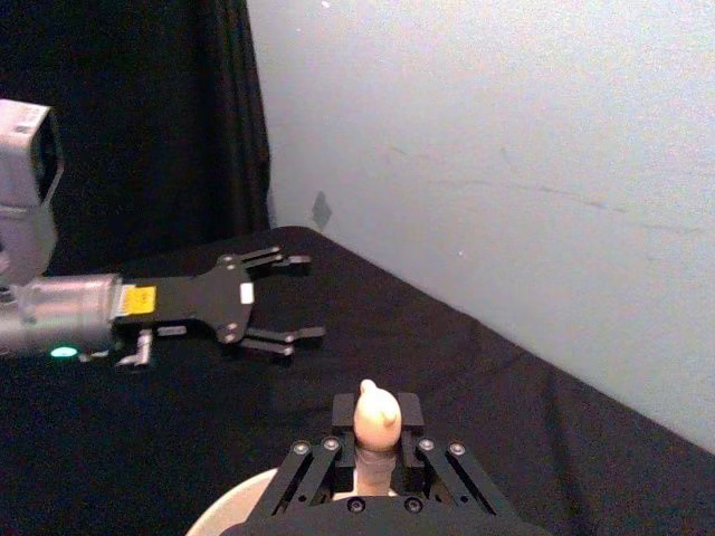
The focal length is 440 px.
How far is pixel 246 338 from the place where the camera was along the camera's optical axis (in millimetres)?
314

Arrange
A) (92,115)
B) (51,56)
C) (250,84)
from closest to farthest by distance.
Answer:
(51,56), (92,115), (250,84)

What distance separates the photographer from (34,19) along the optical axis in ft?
2.21

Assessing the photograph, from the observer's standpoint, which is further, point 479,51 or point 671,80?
point 479,51

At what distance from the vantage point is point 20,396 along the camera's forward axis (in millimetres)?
434

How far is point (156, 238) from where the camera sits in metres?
0.89

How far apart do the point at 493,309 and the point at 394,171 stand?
0.23 m

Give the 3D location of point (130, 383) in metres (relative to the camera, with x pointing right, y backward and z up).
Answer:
(-0.231, -0.449, -0.119)

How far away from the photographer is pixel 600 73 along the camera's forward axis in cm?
35.1

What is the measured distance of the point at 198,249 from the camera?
776 mm

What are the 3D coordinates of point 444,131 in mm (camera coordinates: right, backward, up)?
(102, -504, 158)

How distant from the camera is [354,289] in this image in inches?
24.15

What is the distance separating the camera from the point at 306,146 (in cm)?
77.4

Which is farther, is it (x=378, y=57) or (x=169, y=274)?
(x=169, y=274)

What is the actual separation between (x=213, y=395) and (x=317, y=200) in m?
0.45

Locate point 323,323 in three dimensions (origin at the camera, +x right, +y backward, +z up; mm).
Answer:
(-39, -543, -68)

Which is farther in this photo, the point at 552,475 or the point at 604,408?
the point at 604,408

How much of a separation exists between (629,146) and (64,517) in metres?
0.51

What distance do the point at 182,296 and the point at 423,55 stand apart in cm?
37.7

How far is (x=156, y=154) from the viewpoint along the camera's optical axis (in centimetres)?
83.6

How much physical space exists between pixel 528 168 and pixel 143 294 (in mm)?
362

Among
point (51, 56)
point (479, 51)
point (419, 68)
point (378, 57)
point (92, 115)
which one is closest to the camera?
point (479, 51)

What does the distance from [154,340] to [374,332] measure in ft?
0.86
